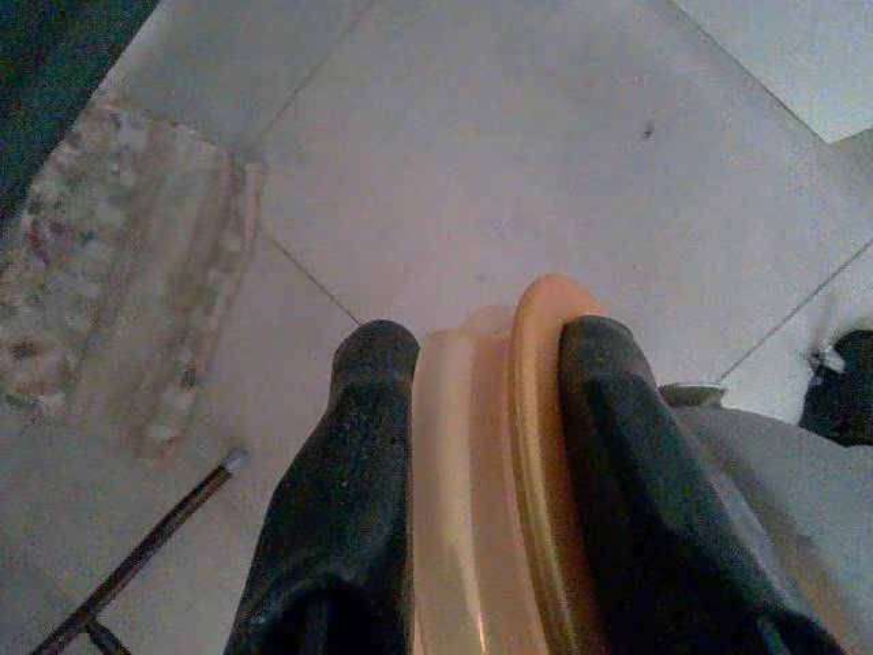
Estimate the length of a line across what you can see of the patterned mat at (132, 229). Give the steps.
True size ≈ 38.8 cm
Edge pixels: (63, 423), (171, 121)
Size in the image = √((171 − 63)² + (423 − 121)²) = 321 px
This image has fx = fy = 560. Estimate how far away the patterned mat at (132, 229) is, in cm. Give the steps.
Depth = focal length × true size / size in the image = 560 × 38.8 / 321 = 67.7 cm
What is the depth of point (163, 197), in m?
0.64
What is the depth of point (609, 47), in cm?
58.3
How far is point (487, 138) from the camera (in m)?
0.61
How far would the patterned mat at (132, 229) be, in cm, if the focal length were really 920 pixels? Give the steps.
Depth = focal length × true size / size in the image = 920 × 38.8 / 321 = 111.2 cm
